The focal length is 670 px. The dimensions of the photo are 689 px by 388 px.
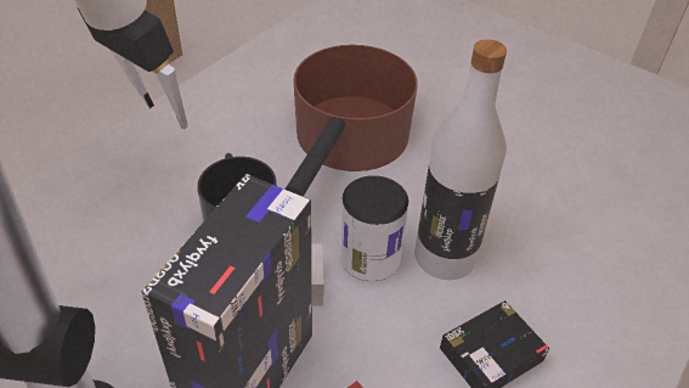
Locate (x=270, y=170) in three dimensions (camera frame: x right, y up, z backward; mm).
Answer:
(-87, 27, -789)

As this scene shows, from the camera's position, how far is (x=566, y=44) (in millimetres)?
1159

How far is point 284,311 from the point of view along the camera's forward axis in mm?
627

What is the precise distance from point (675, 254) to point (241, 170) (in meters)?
0.549

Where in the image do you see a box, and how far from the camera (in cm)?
(493, 349), 70.5 cm

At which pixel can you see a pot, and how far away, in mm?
(351, 95), 1032 mm

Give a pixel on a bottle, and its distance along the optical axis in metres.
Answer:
(463, 172), 0.673 metres

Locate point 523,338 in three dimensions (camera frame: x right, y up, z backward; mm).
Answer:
(190, -153, -716)

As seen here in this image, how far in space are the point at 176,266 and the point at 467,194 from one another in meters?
0.313

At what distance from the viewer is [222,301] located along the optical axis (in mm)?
507

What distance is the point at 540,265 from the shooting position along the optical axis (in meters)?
0.821

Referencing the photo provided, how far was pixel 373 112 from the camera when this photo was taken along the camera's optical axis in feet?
3.308

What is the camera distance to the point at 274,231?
0.556 metres

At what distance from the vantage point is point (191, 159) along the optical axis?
3.054 feet

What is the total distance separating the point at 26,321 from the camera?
0.488 m

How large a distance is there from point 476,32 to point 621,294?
565mm

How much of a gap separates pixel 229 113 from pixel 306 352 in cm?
42.1
